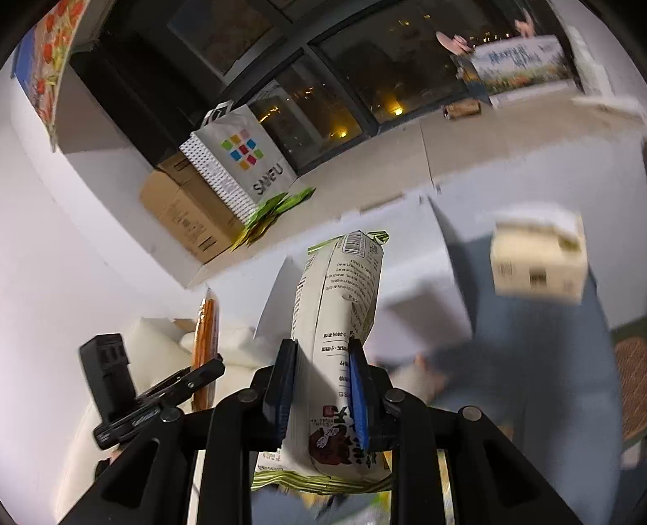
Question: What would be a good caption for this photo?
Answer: Robot gripper holding a snack bag

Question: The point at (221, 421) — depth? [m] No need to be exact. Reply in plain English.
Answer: I'd estimate 0.06 m.

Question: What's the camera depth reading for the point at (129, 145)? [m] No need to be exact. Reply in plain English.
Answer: About 0.77 m from the camera.

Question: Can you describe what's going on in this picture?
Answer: A black robotic gripper holds a cream snack bag with green edges above a grey-blue table, with a windowsill holding a shopping bag and a cardboard box behind it.

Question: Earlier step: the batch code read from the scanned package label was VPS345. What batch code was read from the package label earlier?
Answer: The batch code read earlier was VPS345.

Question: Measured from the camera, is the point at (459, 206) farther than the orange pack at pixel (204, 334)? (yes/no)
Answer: yes

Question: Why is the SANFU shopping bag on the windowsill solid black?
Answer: It isn't; it's white and grey.

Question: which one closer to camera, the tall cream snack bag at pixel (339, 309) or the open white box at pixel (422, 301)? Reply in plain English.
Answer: The tall cream snack bag, it seems.

